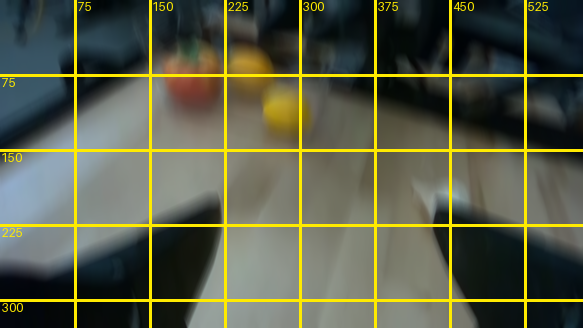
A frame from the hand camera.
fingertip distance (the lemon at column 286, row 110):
28.3 cm.
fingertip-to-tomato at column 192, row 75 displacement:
14.4 cm to the left, 3.7 cm up, 30.2 cm forward.
